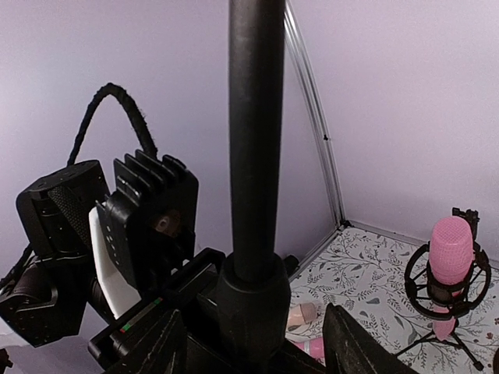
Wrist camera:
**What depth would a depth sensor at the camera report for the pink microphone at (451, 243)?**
Approx. 17.1 centimeters

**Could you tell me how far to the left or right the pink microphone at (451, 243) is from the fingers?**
Right by 16.3 centimeters

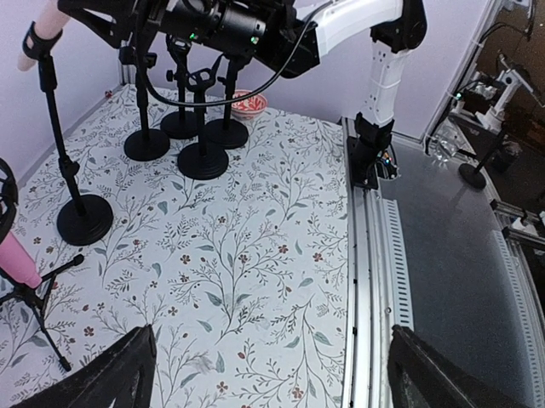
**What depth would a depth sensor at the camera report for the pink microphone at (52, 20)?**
Approx. 20.0 centimeters

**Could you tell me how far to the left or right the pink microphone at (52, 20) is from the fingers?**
Left by 22.4 centimeters

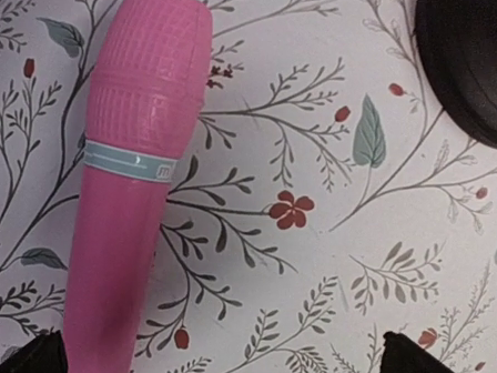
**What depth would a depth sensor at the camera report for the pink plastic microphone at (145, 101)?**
Approx. 13.1 centimeters

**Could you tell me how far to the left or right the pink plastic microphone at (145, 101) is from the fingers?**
Left by 2.7 centimeters

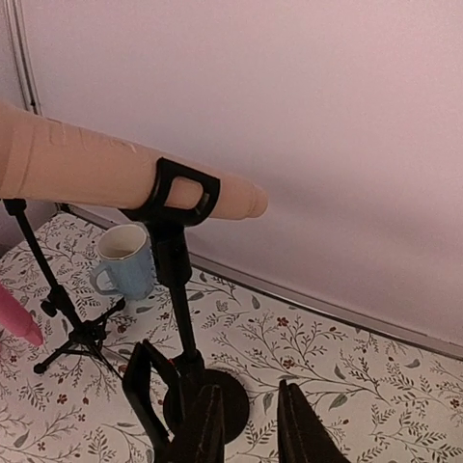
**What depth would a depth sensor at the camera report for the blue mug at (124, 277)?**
Approx. 47.4 centimeters

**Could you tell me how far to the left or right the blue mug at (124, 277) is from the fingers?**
Left by 18.2 centimeters

